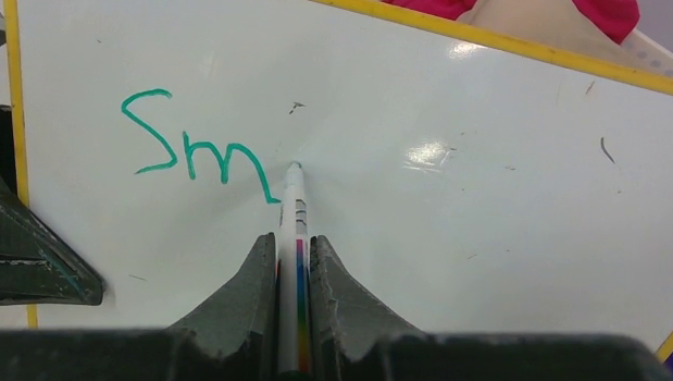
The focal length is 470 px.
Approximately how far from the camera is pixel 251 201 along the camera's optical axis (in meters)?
0.232

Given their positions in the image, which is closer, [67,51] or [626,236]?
[67,51]

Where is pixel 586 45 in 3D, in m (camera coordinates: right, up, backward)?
(0.212, 0.124, -0.416)

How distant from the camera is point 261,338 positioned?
0.080 metres

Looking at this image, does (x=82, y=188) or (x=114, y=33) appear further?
(x=82, y=188)

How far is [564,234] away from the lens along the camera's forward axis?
235mm

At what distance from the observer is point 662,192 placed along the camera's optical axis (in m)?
0.224

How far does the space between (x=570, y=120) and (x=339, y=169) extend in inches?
4.04

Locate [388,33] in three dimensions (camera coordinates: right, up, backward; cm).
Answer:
(2.2, 6.6, -20.0)

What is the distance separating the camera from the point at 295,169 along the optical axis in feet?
0.704

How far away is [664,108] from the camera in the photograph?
0.677ft

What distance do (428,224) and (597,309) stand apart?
0.330ft

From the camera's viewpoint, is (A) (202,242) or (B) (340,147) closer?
(B) (340,147)

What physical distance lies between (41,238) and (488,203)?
225 mm

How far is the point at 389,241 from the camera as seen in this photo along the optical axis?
240mm

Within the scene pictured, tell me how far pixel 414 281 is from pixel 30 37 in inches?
8.61

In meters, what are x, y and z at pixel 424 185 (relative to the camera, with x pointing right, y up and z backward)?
(0.041, 0.002, -0.227)

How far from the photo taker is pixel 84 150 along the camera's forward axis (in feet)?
0.729

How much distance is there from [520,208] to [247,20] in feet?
0.500

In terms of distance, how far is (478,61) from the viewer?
0.666ft

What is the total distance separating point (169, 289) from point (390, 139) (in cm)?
14.6
